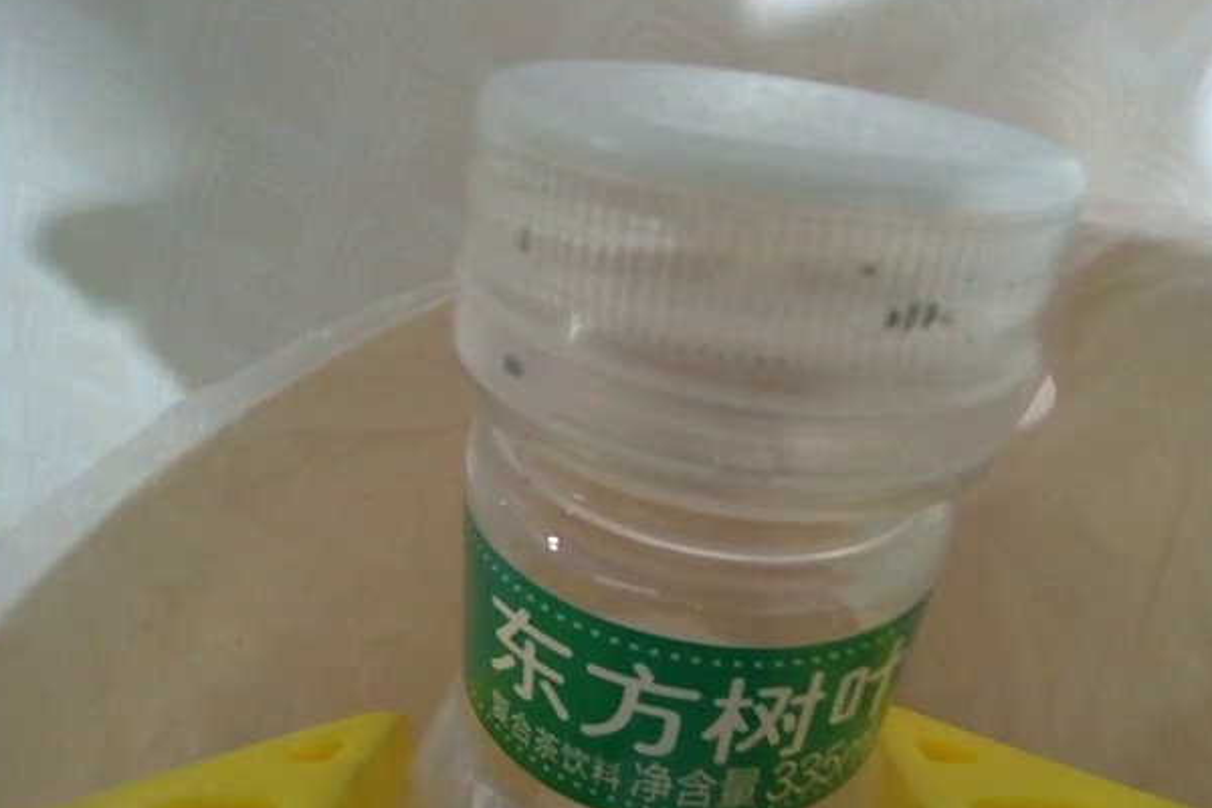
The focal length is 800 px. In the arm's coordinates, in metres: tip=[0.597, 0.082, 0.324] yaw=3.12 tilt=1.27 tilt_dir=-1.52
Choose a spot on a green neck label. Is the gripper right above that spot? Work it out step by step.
Green neck label: at (673, 708)
Going straight down, the gripper lands at: (626, 753)
Gap right in the image ≈ 0.011 m
Gap up in the image ≈ -0.011 m (measured in the arm's xy plane; from this camera angle, the point appears above the landing spot)
Image right, in the arm's axes = (cos(yaw), sin(yaw)) = (cos(3.12), sin(3.12)) = (-1.000, 0.022)
Image up, in the arm's axes = (-sin(yaw), cos(yaw)) = (-0.022, -1.000)
Move = gap right * image right + gap up * image up = 0.011 * (-1.000, 0.022) + (-0.011) * (-0.022, -1.000) = (-0.011, 0.011) m
New position = tip + move = (0.597, 0.082) + (-0.011, 0.011) = (0.586, 0.093) m
Length of the move = sqrt((-0.011)^2 + 0.011^2) = 0.016 m
Lined up (within 0.02 m)? 0.016 < 0.02, so yes
